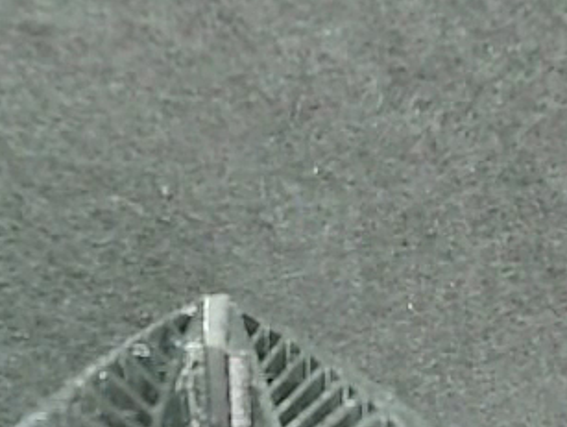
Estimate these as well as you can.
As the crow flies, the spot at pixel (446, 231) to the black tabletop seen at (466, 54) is 1.4 inches.
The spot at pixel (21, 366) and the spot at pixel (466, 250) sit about 3.6 inches from each other.
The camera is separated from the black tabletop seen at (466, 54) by 6.7 inches.
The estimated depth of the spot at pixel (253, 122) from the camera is 6.6 inches.
